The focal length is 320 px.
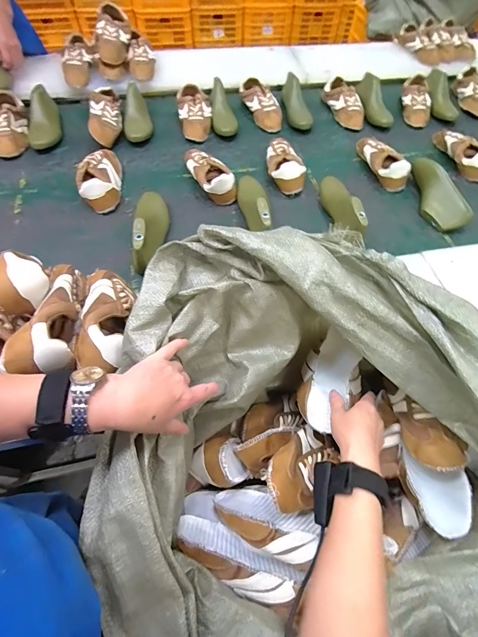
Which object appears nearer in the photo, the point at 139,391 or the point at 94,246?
the point at 139,391

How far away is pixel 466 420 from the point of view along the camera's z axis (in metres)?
0.383

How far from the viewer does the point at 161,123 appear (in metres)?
1.080

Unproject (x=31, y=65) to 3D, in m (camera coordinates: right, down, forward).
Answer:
(-0.666, -0.811, 1.066)

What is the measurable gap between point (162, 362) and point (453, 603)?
0.415 metres

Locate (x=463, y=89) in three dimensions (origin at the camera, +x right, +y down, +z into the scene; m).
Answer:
(0.828, -0.844, 1.193)

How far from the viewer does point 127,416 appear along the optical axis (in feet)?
1.009

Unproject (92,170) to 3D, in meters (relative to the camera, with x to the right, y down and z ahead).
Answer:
(-0.372, -0.375, 0.838)

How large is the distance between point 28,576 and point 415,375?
15.91 inches

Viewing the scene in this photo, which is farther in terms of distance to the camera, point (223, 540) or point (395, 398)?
point (395, 398)

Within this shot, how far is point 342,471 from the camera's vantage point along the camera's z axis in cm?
34.4

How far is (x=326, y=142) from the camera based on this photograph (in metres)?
1.046

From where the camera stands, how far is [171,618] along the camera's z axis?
32.3 cm

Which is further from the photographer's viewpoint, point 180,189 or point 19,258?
point 180,189

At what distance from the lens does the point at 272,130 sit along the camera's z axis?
1.075 meters

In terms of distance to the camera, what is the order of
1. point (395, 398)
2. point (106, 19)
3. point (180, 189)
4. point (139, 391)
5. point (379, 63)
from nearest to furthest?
1. point (139, 391)
2. point (395, 398)
3. point (180, 189)
4. point (106, 19)
5. point (379, 63)

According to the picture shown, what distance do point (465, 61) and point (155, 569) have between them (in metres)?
1.846

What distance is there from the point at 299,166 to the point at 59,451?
1196 millimetres

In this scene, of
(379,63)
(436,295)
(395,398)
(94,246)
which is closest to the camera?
(436,295)

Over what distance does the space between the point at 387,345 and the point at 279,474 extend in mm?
214

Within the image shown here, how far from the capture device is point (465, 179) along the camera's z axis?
0.983 metres

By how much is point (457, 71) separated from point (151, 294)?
61.70 inches

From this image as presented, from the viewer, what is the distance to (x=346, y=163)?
99.9 cm
